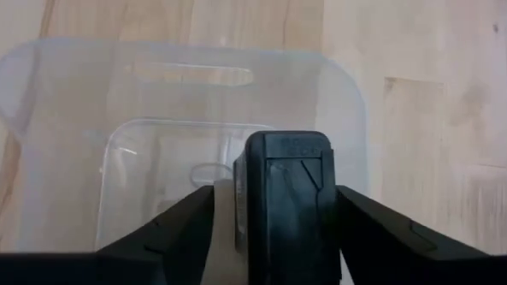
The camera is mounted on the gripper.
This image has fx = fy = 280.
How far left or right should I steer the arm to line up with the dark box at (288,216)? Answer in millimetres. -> 3 to the right
